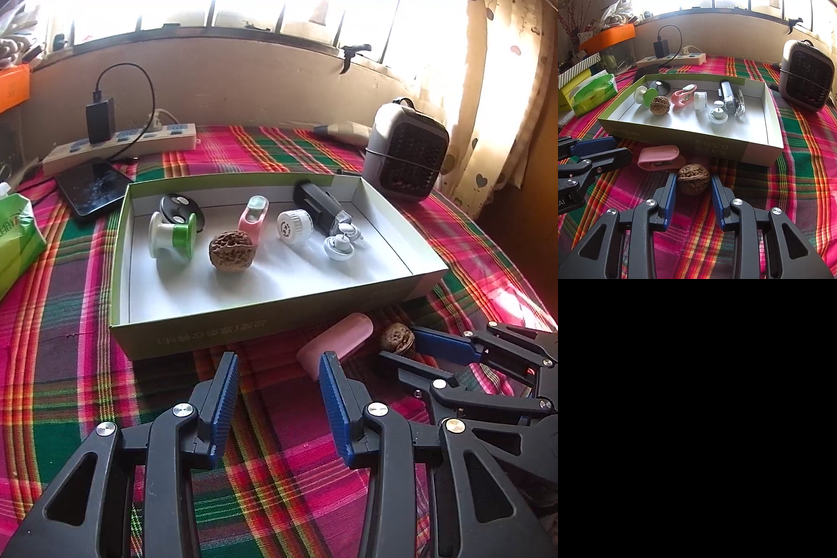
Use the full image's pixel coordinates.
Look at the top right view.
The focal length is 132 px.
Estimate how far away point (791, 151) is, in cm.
13.8
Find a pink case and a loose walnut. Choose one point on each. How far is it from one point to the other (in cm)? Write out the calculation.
Pink case: pixel (658, 159), depth ≈ 12.2 cm
Loose walnut: pixel (693, 185), depth ≈ 10.8 cm
Difference in the image plane ≈ 3.9 cm
Depth difference = 12.2 - 10.8 = 1.4 cm
Total distance = √(difference in the image plane² + depth difference²) = √(3.9² + 1.4²) = 4.1 cm
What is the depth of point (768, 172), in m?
0.125
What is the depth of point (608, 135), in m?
0.187
